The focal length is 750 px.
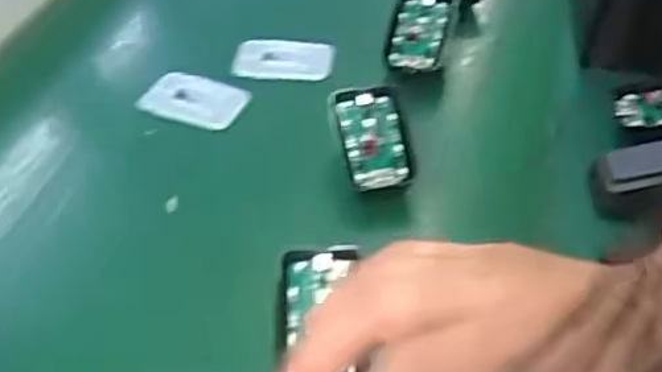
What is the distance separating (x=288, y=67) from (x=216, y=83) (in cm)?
5.5

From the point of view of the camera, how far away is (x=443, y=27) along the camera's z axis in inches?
20.68

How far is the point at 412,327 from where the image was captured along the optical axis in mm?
217

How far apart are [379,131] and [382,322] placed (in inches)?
9.48

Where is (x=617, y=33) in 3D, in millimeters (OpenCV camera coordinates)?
(194, -103, 505)

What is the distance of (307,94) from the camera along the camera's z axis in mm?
524

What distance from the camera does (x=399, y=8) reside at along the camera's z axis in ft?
1.759

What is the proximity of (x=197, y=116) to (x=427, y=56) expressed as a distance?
0.530 ft

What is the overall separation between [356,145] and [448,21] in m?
0.140

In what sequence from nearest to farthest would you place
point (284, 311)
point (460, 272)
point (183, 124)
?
1. point (460, 272)
2. point (284, 311)
3. point (183, 124)

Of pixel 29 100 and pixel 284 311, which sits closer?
pixel 284 311

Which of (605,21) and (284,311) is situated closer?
(284,311)

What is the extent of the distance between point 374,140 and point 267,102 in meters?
0.105

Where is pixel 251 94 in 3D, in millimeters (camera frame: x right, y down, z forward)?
(-55, -64, 519)

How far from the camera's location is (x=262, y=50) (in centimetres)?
54.8

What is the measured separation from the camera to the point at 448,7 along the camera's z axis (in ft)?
1.733

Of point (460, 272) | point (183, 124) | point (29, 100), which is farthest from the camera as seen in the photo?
point (29, 100)

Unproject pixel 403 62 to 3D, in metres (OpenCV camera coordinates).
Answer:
(0.049, -0.084, 0.509)

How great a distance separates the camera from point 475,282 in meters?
0.231

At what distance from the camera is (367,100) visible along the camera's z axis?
18.06 inches

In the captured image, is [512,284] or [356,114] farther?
[356,114]

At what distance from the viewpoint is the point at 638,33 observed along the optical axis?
19.89 inches

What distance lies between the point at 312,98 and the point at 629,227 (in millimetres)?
221
